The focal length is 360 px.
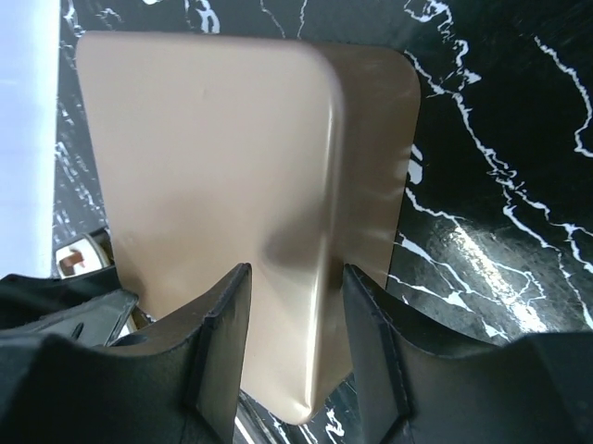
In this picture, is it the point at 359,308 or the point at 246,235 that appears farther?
the point at 246,235

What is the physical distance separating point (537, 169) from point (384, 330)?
101mm

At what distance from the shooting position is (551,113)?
0.129 metres

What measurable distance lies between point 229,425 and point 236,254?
7.7 cm

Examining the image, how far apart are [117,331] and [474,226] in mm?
234

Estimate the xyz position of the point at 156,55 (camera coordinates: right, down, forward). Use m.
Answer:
(-0.064, -0.076, 0.159)

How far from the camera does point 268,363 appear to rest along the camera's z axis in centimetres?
17.9

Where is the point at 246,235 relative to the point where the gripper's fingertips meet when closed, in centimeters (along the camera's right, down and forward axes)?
(-2.1, -1.5, 1.0)

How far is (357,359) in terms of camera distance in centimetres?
11.5

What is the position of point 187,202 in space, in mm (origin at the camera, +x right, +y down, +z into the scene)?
(-56, -12, 180)

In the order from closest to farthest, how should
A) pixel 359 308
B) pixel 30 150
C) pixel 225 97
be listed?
pixel 359 308 → pixel 225 97 → pixel 30 150

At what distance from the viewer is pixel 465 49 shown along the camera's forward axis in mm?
141

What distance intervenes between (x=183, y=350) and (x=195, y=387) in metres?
0.010

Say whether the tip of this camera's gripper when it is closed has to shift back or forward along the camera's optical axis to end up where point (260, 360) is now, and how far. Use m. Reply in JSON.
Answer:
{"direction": "forward", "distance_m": 0.034}

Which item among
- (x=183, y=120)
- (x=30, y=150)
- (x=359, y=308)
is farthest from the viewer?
(x=30, y=150)

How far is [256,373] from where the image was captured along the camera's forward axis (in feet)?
0.622

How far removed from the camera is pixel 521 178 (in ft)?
0.466

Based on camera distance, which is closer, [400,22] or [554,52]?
[554,52]

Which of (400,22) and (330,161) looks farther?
(400,22)

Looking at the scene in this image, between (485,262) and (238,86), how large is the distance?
12.9 cm

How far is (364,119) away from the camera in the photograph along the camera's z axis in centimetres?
12.4

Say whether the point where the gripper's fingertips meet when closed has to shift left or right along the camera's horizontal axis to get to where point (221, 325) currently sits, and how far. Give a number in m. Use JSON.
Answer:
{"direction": "left", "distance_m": 0.019}

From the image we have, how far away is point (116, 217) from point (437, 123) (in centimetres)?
20.4

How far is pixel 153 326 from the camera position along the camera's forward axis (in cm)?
8.6

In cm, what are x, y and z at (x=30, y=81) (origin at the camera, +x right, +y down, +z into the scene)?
(-33.2, -17.7, 44.1)

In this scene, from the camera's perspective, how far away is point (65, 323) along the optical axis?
231mm

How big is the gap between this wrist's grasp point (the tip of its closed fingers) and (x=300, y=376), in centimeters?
5.2
